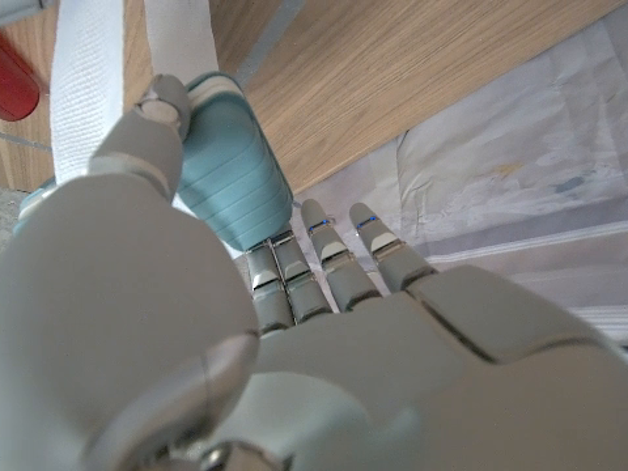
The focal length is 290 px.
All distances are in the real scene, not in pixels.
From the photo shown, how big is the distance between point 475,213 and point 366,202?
6.91 inches

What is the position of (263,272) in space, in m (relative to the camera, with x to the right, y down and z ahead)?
(-0.026, 0.018, 0.147)

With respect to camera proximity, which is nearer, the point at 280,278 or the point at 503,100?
the point at 280,278

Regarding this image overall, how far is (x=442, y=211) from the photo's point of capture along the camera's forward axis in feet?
1.367

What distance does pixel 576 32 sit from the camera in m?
0.356

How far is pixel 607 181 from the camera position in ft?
1.010

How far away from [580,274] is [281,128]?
38.3 cm

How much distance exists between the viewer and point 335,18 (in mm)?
308

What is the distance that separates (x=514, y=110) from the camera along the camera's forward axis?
0.384m

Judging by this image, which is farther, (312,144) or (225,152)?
(312,144)

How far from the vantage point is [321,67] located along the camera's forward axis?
0.360 meters

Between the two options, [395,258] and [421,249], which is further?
[421,249]

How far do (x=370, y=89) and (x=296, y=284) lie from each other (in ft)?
1.115

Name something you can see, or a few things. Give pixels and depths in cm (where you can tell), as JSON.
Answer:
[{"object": "white bandage", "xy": [96, 90]}, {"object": "ribbed blue case", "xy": [238, 177], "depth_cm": 12.8}]

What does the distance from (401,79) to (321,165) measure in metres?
0.208

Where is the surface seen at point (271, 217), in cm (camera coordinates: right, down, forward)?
(-2.3, -0.8, 14.9)

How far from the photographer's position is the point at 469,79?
402mm

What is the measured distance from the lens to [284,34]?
0.316m
